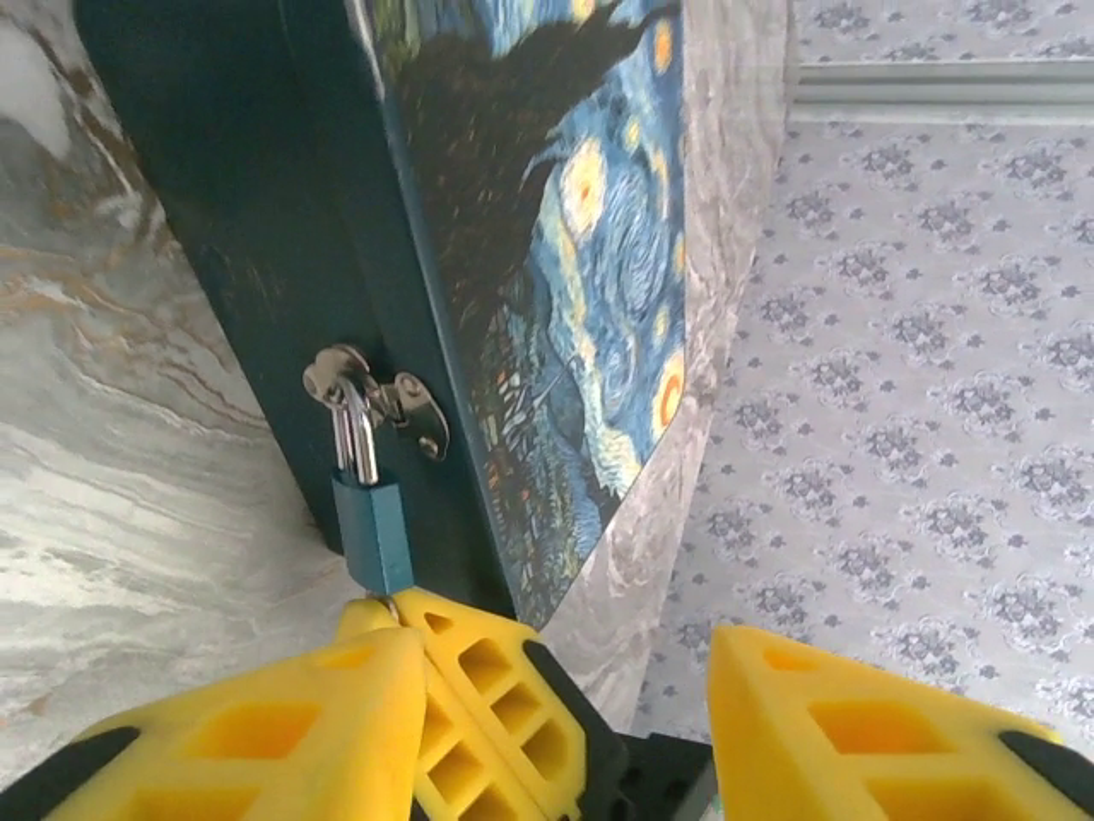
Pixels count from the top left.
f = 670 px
Operator: is the padlock at (366, 495) over 2.5 centimetres wide
True or false?
Robot: false
Operator: What is the true length of the padlock at (366, 495), not its size in pixels (cm)? Roughly is fine. Write numbers in words.
Robot: five centimetres
Operator: What's the depth of the padlock at (366, 495) in this frame (cm)? Roughly is fine. Write numbers in words.
Robot: fourteen centimetres
